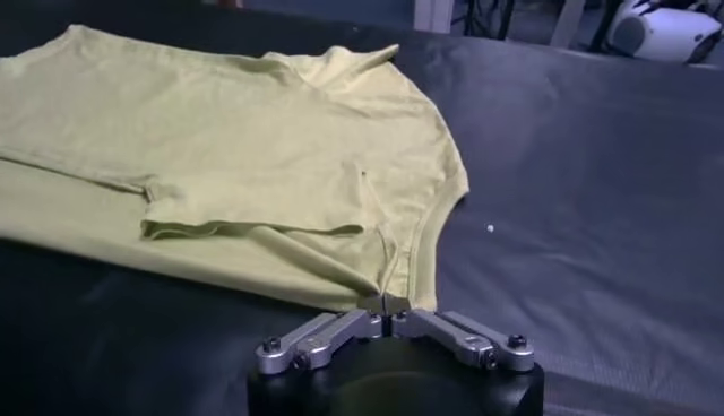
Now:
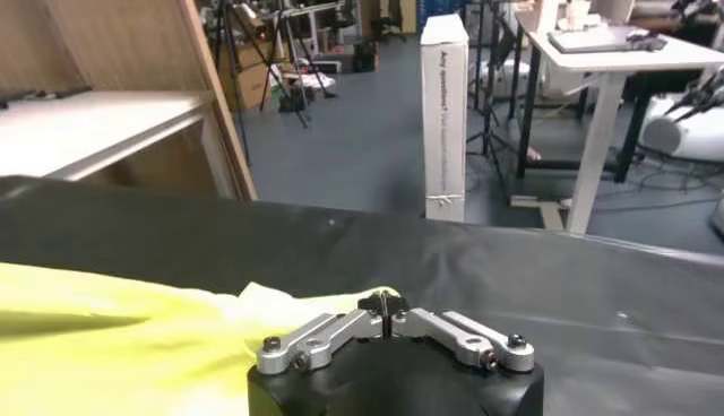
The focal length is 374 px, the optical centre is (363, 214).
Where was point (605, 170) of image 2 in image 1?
hidden
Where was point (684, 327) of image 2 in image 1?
[580, 85]
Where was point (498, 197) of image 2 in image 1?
hidden
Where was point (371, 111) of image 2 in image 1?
out of view
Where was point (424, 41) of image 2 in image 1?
out of view
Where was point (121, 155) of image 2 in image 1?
out of view
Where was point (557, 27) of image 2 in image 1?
out of view
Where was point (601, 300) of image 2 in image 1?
[537, 73]
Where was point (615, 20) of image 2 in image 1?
out of view
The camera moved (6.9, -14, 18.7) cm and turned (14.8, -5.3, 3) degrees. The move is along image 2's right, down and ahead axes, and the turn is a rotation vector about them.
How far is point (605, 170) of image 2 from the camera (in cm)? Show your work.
In image 1: hidden, so can't triangulate
Depth by eye ~ 205.8 cm
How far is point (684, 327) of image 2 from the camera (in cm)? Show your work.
In image 1: (580, 85)
Lens distortion: small
With the camera's turn undone = (580, 85) rotated by (-14.8, 5.3, -3) degrees = (610, 170)
Shift in y = 170 - 327 = -157 px
Pixels from centre = 170 - 214 = -44 px
Depth = (focal length * move down - pixels from centre * move ahead) / shift = (374 * (-14) - (-44) * 18.7) / (-157) = (-5236 - (-822.8)) / (-157) = -4413.2 / (-157) = 28.1 cm
